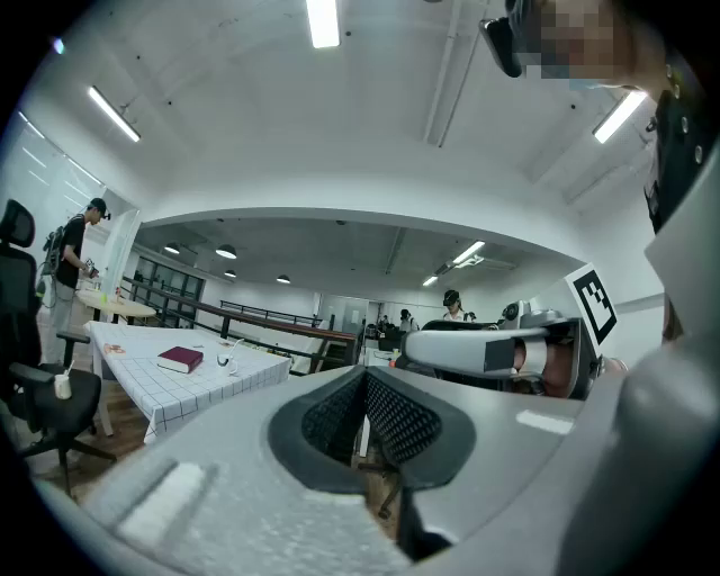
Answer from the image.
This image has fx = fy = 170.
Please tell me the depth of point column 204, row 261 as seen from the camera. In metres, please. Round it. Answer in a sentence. It's about 4.7 metres away.
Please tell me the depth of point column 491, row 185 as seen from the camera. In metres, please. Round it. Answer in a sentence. It's about 1.6 metres away.
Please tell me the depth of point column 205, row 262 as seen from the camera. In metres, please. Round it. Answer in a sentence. It's about 4.8 metres away.
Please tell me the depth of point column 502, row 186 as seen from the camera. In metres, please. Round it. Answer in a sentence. It's about 1.6 metres away.
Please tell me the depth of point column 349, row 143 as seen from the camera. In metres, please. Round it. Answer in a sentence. It's about 1.7 metres away.
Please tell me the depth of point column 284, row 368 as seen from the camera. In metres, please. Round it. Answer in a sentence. It's about 1.1 metres away.
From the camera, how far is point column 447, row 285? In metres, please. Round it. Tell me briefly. 5.8 metres, roughly.
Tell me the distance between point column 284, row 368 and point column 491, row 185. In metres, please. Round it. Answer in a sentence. It comes to 2.8 metres.
